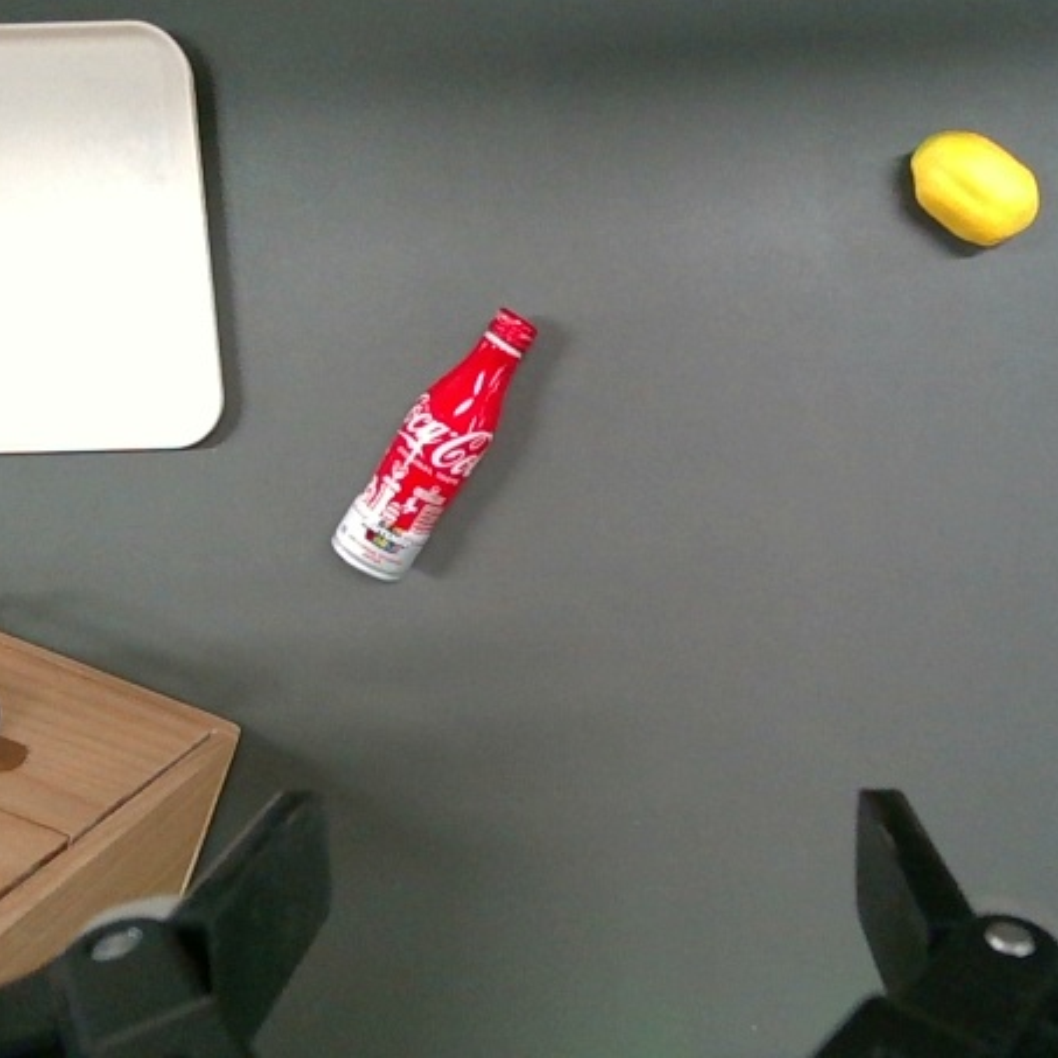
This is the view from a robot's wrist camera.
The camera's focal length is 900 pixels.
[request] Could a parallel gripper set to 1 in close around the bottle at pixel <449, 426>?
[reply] nope
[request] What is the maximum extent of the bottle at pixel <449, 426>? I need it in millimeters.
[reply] around 194 mm
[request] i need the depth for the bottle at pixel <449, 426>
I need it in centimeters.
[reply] around 55.7 cm
